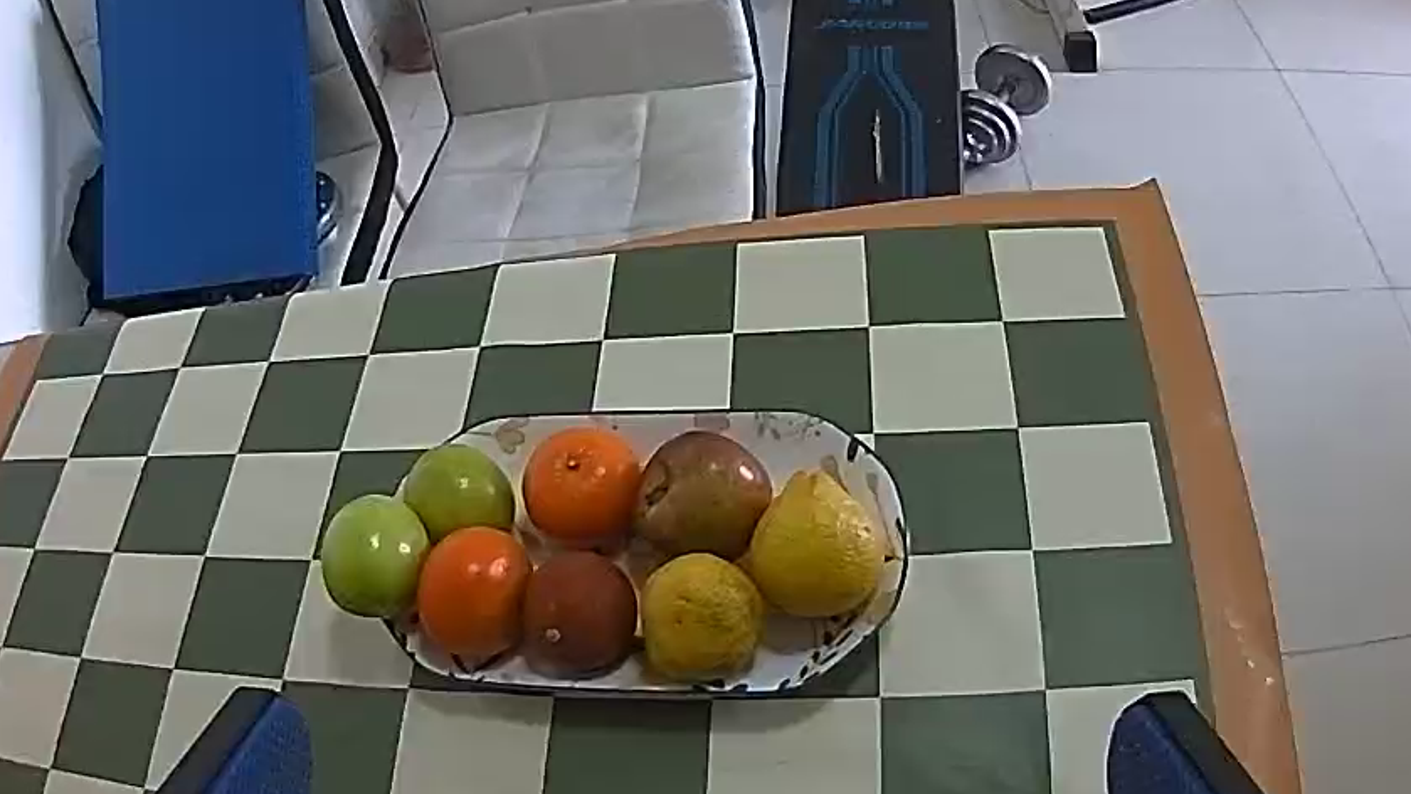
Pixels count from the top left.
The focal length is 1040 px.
Q1. Would the gripper, opening to 100 mm, be wide enough for the smaller yellow fruit at (698, 608)? True or false?
A1. true

Q2. Is the brown fruit at (698, 493) too wide for a 30 mm grip? True or false?
A2. true

